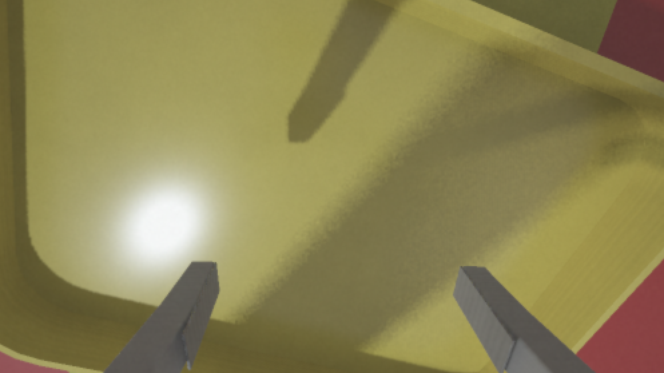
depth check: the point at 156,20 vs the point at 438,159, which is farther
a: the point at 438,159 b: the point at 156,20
a

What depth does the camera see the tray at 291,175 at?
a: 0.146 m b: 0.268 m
a

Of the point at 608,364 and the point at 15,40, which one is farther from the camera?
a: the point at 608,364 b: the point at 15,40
a

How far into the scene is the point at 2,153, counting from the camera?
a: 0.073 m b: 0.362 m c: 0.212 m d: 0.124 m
d

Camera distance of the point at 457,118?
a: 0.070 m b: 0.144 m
b

